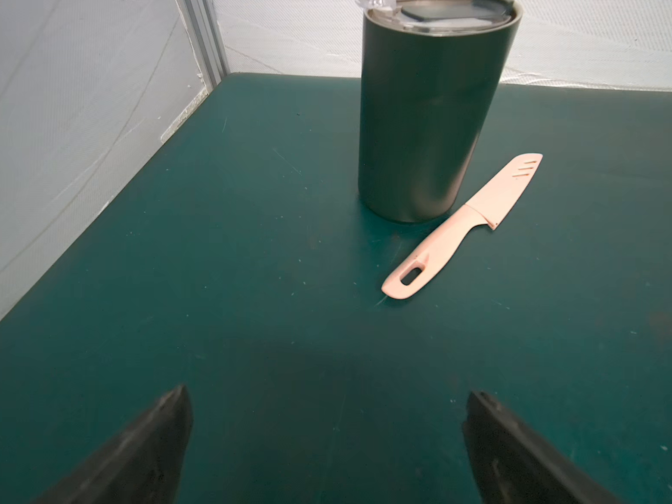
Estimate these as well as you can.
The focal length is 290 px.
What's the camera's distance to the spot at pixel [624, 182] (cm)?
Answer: 24.6
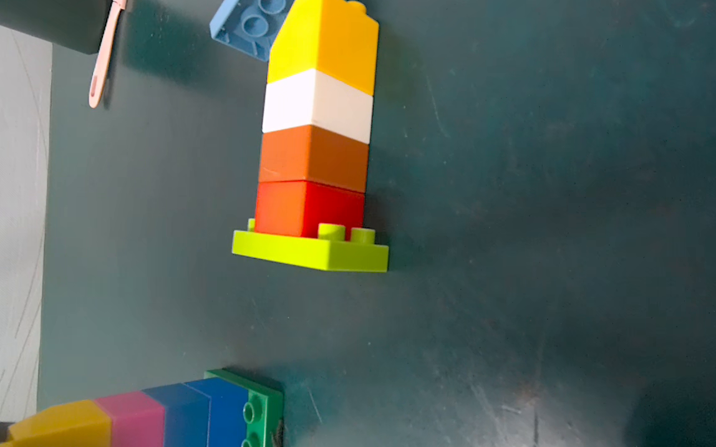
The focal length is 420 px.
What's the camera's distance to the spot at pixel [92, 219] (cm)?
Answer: 44.8
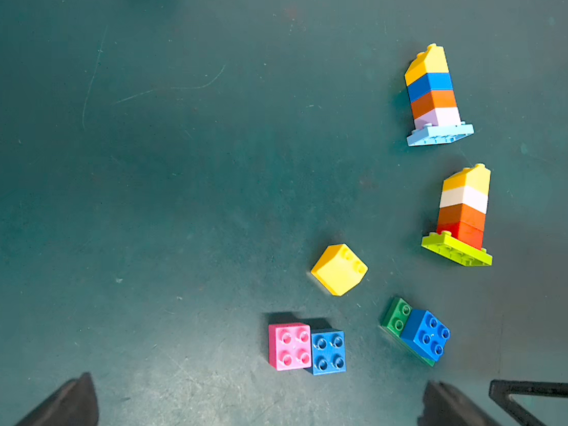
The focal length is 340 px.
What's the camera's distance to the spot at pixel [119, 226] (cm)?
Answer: 26.8
